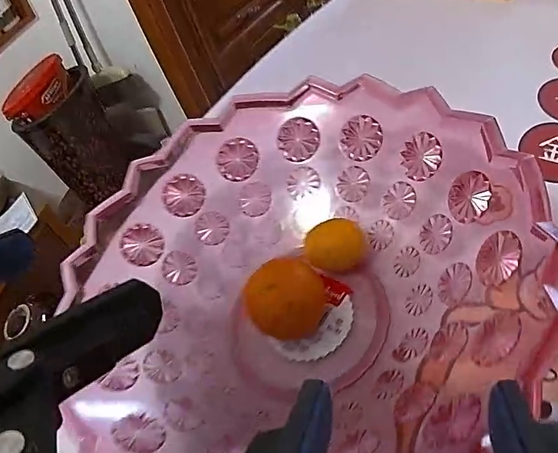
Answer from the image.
Give me the range from the camera to the point at (505, 3). Use metres. Number only. Answer: 0.432
Let me know the depth of the point at (331, 198). Use metres. Number only. Answer: 0.300
At what distance from the camera does the point at (384, 64) appear, in metres? Number only. Answer: 0.409
how far away is the point at (537, 34) from the camera in this shot
Use metres. Number only. Answer: 0.381
Please report the distance between the lens and the point at (337, 198). Use metres. Number only. Answer: 0.298
